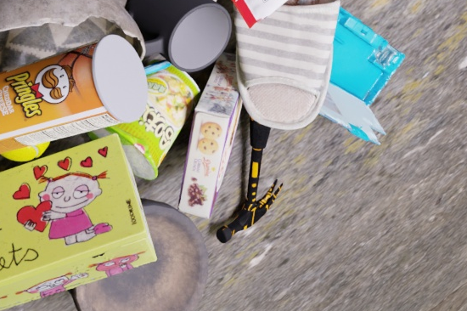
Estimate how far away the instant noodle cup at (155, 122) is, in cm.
86.5
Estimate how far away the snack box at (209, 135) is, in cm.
91.7
